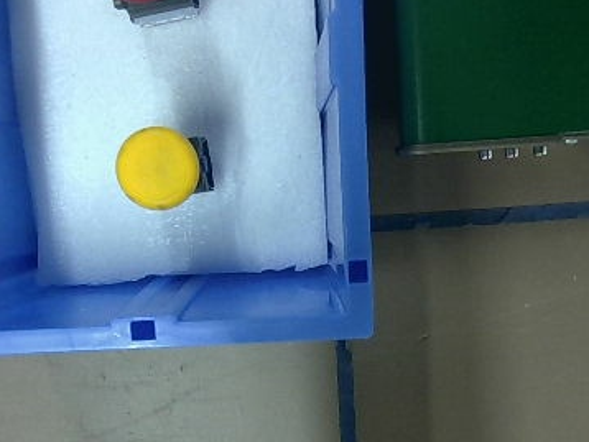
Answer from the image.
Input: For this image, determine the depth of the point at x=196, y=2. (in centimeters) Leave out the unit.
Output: 42.1
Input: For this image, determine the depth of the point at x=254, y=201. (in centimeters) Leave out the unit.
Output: 43.6
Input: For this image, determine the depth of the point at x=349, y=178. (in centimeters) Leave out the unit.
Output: 33.8
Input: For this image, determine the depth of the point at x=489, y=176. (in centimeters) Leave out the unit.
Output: 46.2
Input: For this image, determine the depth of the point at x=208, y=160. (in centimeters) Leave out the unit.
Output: 42.3
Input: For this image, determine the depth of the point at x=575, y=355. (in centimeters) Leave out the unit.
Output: 47.0
